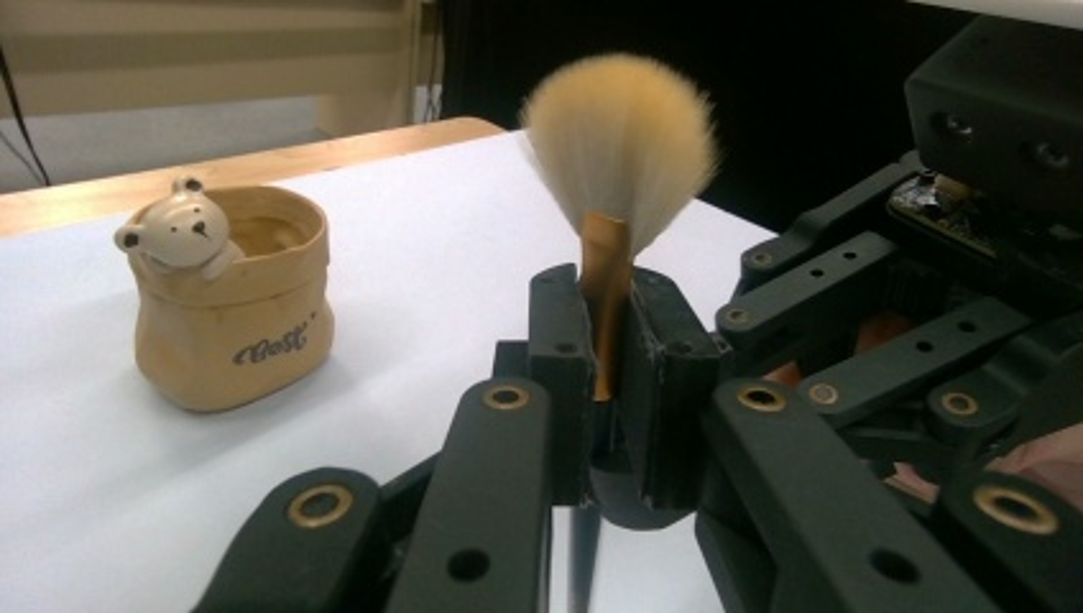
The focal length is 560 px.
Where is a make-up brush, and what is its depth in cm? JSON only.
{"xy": [619, 141], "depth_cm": 9.1}
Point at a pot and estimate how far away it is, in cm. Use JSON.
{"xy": [233, 312], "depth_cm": 22.3}
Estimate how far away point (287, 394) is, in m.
0.265
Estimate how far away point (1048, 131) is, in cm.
11.2
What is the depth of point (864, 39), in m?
0.820
